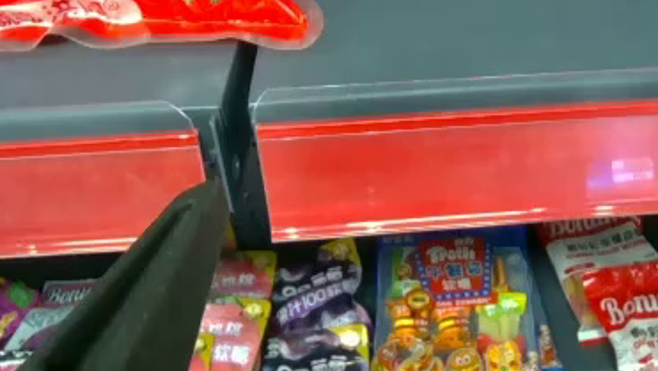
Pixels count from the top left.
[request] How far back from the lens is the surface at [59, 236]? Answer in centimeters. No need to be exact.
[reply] Roughly 22 centimeters from the viewpoint.
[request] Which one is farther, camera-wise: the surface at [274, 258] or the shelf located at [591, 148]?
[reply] It's the surface at [274, 258].
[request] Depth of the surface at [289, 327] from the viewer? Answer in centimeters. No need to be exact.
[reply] Roughly 57 centimeters from the viewpoint.
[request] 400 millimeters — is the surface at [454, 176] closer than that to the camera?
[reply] yep
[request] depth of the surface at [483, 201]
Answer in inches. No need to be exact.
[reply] The surface at [483, 201] sits about 8 inches away.
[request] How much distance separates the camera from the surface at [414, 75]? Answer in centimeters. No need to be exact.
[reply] About 20 centimeters.
